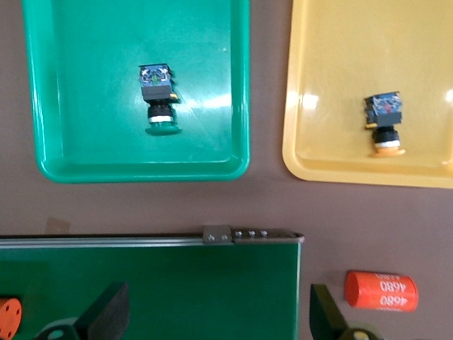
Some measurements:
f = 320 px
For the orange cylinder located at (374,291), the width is 45 mm.
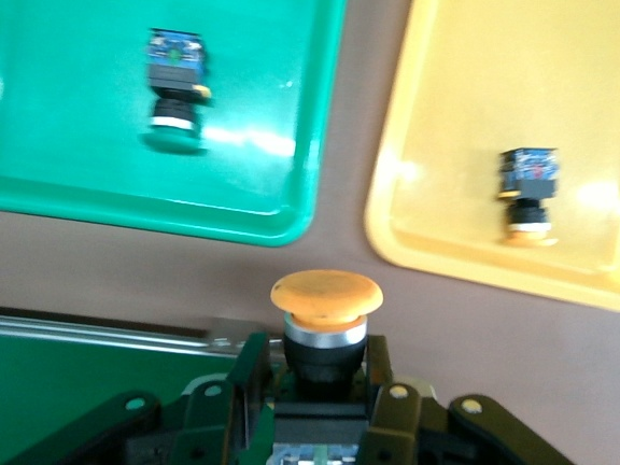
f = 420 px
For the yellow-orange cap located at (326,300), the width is 38 mm.
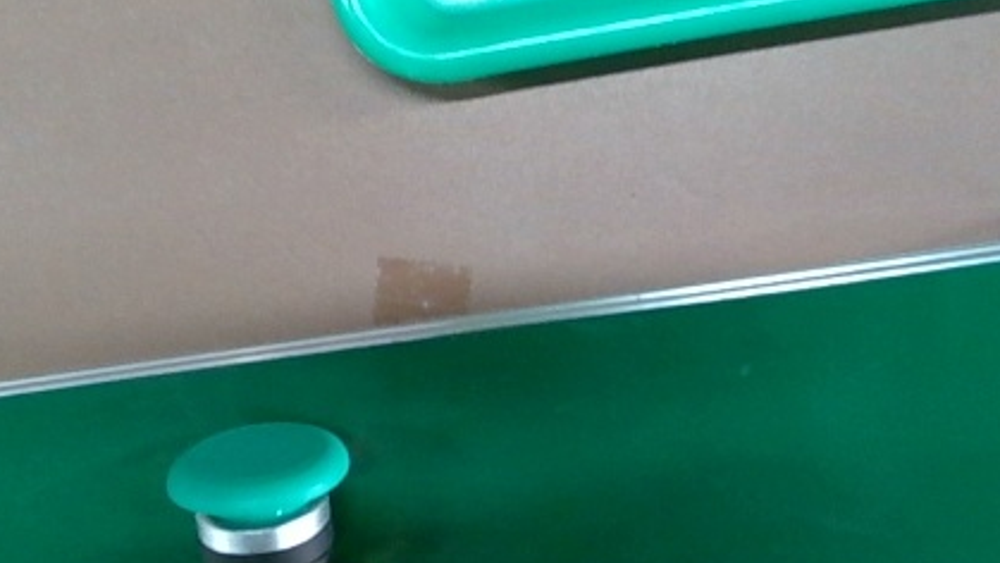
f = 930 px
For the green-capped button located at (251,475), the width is 39 mm.
